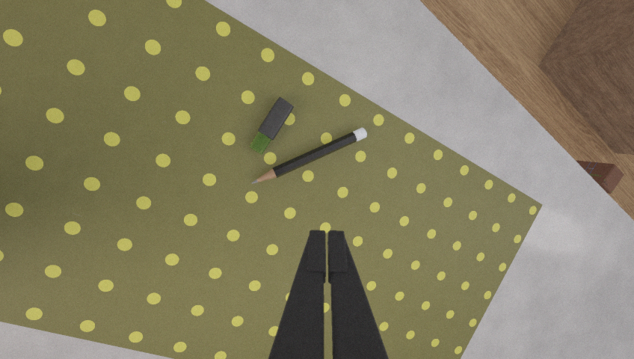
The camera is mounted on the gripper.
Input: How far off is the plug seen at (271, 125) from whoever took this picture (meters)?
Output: Estimated at 0.23 m.
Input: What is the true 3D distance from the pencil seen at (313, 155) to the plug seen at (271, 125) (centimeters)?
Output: Just about 4 cm.
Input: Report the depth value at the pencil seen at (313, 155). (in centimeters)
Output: It's about 24 cm away.
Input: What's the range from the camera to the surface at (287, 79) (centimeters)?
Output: Estimated at 24 cm.
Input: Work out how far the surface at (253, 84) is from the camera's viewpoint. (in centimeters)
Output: The surface at (253, 84) sits about 23 cm away.
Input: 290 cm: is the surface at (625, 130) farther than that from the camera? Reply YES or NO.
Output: NO
